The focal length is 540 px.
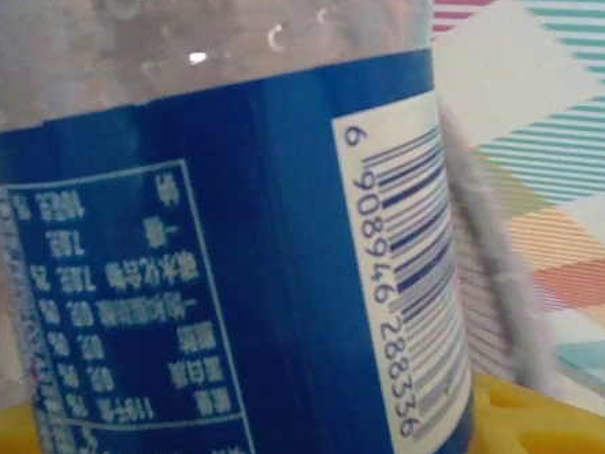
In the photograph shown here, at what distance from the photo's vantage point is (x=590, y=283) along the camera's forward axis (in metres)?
0.487

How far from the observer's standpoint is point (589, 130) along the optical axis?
1.036 feet

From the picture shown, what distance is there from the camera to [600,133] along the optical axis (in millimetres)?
316

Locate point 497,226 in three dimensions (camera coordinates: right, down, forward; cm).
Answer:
(5.4, 0.0, 15.1)

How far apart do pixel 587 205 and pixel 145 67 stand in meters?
0.387

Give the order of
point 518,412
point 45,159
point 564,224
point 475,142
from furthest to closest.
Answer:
point 564,224, point 475,142, point 518,412, point 45,159

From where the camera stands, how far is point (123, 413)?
0.056m

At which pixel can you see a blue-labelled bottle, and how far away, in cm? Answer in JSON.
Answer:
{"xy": [223, 282], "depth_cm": 5.5}

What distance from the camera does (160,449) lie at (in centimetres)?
5.6

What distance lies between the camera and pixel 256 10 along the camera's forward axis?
6.6cm

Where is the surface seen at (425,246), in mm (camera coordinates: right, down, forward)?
(15, 2, 65)

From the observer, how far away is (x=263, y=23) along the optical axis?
6.6 centimetres

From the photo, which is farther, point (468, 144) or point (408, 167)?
point (468, 144)

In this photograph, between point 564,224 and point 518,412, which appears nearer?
point 518,412

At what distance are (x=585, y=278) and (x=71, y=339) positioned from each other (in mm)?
506

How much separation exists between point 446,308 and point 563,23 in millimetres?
240

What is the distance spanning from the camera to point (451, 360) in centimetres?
6.9
